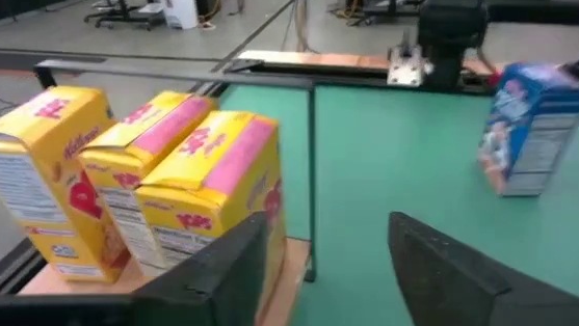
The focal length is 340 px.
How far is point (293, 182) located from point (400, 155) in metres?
0.140

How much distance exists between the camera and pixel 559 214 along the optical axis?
1.069ft

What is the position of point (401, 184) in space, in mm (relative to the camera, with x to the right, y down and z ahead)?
(127, 24, 377)

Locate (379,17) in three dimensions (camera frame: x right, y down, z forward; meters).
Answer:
(1.001, -1.616, 3.704)

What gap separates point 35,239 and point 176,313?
234mm

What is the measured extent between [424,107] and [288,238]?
341 millimetres

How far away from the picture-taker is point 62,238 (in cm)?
21.5

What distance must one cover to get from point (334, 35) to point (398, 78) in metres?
3.023

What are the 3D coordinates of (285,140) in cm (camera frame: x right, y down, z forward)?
(-0.5, -3.0, 46.1)

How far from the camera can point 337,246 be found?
316 mm

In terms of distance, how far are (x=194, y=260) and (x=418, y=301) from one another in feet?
0.183

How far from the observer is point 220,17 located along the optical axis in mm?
4160

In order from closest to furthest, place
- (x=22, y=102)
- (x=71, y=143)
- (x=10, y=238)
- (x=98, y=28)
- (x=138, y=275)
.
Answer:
(x=71, y=143), (x=138, y=275), (x=10, y=238), (x=22, y=102), (x=98, y=28)

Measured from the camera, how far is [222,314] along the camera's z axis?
2.50 inches

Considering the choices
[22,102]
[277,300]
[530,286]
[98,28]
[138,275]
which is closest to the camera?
[530,286]

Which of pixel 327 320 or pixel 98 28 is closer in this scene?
pixel 327 320

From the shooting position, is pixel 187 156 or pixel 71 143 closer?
pixel 187 156

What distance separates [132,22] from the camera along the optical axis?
414.7cm

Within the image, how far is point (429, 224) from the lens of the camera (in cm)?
32.9

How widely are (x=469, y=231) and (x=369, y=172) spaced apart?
0.124 metres

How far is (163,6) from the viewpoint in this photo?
3.913 meters

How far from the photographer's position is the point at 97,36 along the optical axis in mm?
3842

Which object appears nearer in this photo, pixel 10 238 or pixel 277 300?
pixel 277 300
